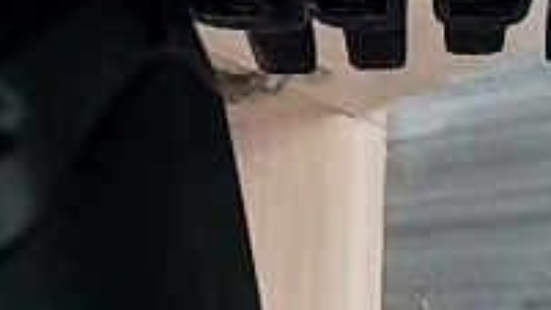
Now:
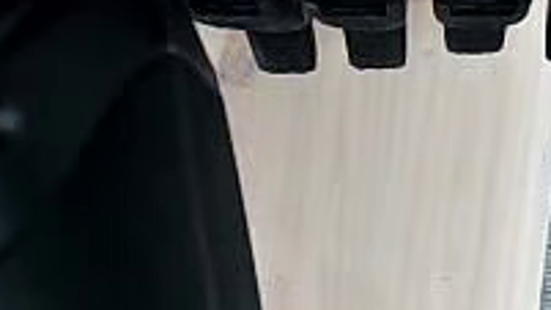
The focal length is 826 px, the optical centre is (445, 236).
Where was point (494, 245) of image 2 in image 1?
out of view
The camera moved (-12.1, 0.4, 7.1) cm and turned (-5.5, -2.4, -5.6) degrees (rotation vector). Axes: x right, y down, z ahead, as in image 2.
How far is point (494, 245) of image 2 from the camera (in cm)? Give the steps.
Same point in image 1: out of view, so can't triangulate
Depth by eye ≈ 67.1 cm
